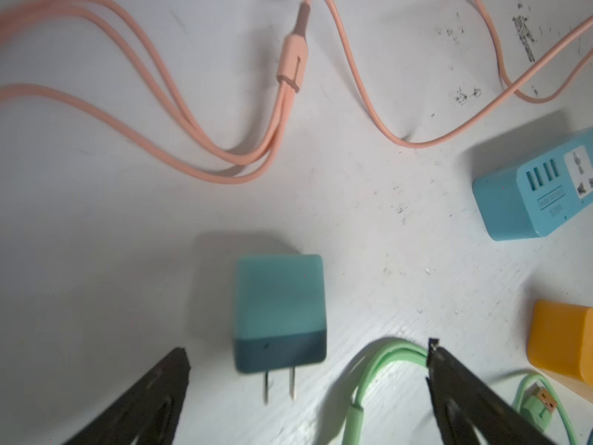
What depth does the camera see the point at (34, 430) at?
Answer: 10.3 centimeters
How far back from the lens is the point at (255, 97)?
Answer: 14.7 centimeters
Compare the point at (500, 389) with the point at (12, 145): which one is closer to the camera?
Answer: the point at (12, 145)
